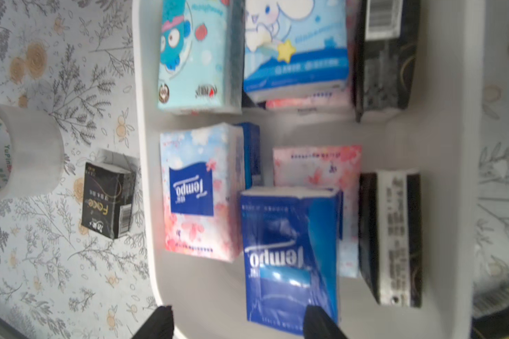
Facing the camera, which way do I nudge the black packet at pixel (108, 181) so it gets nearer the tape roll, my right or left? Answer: Right
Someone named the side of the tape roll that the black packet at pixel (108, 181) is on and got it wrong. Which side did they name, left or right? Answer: Left
